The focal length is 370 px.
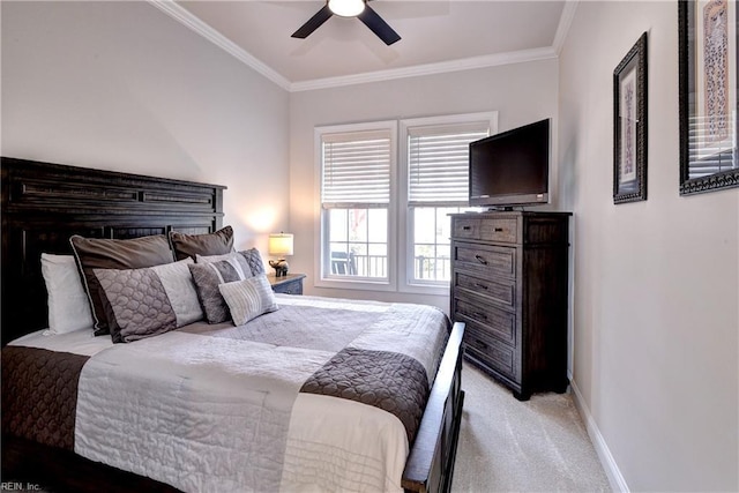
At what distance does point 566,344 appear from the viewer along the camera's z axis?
2947 millimetres

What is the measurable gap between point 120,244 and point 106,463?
1124 mm

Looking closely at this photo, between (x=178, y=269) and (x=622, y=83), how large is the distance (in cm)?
254

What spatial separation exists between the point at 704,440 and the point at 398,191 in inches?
131

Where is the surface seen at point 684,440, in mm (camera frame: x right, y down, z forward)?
(1030, 635, 1225)

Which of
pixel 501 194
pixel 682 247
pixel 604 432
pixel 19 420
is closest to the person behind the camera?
pixel 682 247

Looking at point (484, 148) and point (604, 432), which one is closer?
point (604, 432)

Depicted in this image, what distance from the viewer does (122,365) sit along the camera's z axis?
1.54 meters

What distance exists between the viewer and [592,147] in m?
2.39

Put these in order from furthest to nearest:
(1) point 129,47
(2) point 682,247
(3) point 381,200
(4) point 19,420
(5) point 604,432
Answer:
(3) point 381,200 → (1) point 129,47 → (5) point 604,432 → (4) point 19,420 → (2) point 682,247

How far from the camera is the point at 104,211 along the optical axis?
2.30m

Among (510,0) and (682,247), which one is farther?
(510,0)

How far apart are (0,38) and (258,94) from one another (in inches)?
87.2

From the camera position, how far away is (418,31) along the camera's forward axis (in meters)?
3.21

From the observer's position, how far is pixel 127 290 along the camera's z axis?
6.10ft

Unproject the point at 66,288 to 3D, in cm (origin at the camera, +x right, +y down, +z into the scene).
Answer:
(-155, 21, 191)

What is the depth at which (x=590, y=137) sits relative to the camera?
2449 millimetres

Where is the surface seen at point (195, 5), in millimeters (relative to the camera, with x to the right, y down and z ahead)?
(-1323, -1838, 2848)

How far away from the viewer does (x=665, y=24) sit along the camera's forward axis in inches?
54.6

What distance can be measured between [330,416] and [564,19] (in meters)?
3.39

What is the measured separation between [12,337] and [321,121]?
3.39 metres

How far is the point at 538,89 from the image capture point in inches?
142

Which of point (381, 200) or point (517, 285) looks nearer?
point (517, 285)
